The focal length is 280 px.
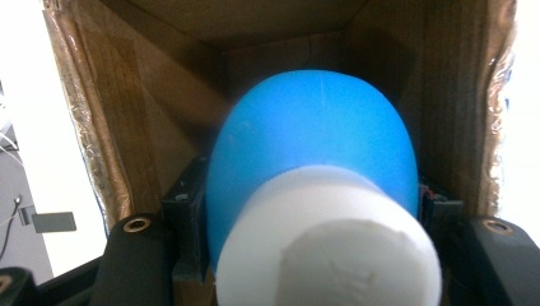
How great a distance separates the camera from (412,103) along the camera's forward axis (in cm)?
10.2

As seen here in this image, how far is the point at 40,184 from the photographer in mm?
283

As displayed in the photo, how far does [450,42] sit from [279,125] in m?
0.05

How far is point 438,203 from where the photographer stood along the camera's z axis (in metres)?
0.07

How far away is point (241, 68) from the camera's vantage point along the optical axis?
0.736 ft

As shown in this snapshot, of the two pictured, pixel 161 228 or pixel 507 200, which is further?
pixel 507 200

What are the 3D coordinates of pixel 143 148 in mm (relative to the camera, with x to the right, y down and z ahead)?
(-42, -2, 91)

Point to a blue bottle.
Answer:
(312,134)

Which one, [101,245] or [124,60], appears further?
[101,245]

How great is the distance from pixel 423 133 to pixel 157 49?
100 mm

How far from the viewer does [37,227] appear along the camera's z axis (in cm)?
29.6

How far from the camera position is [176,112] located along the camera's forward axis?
0.12 m

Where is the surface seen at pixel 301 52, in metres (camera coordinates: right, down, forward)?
(0.025, -0.080, 0.219)

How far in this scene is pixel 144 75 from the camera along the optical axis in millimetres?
96

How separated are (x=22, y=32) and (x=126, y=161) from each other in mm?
274

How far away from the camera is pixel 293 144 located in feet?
0.23

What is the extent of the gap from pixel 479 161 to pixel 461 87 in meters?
0.02

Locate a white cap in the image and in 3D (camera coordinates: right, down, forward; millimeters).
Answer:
(331, 249), at (11, 17, 49)
